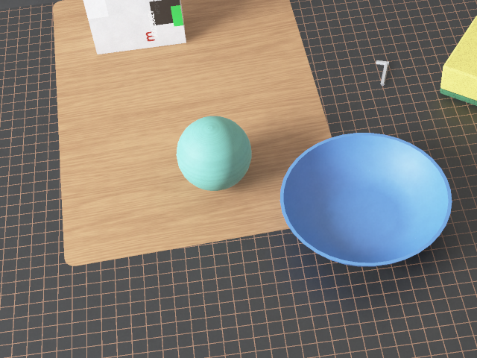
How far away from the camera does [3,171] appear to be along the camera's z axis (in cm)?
90.0

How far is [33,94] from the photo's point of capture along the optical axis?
38.03 inches

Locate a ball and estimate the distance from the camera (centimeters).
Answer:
(214, 153), 81.3 centimeters

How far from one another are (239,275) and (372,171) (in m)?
0.16

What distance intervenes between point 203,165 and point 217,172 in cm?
1.4

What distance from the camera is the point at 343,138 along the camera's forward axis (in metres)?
0.85

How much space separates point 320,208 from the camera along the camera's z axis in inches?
32.91

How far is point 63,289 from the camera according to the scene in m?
0.81

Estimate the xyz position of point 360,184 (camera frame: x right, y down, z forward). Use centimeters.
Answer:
(11.2, 0.5, 85.0)

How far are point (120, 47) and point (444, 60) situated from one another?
0.34m

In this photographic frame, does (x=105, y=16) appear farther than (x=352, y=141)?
Yes

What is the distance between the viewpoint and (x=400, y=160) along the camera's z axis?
0.84 metres

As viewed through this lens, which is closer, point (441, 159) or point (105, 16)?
point (441, 159)

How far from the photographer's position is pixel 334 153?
0.85 meters

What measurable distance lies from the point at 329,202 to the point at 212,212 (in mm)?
107

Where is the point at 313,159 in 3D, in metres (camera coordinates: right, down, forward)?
(0.068, -0.017, 0.844)

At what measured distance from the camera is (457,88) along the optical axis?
0.90 m

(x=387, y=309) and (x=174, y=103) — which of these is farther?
(x=174, y=103)
